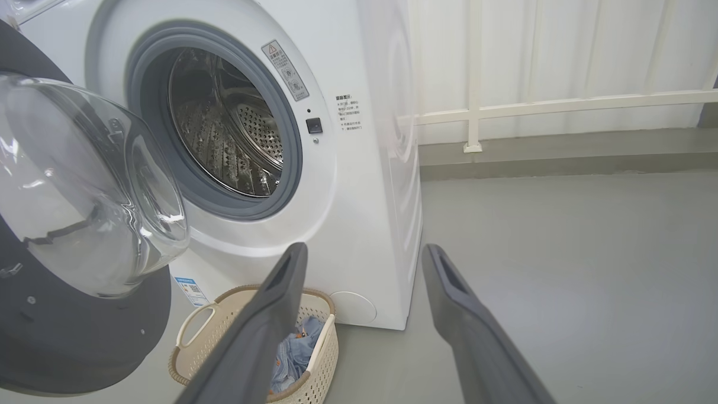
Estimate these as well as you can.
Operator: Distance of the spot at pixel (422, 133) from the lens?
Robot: 1.364 m.
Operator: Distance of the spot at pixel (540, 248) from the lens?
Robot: 0.787 m.
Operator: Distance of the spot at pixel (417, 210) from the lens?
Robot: 0.811 m.
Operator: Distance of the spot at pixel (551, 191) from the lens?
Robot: 1.024 m.
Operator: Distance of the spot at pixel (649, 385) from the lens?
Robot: 0.444 m.
